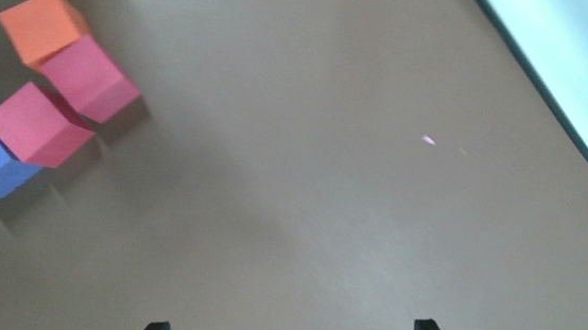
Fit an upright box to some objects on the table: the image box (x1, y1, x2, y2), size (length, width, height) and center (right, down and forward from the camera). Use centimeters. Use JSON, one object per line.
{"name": "pink cube", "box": [41, 35, 141, 123], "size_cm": [6.8, 6.1, 5.9], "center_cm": [-21.5, -9.0, 46.5]}

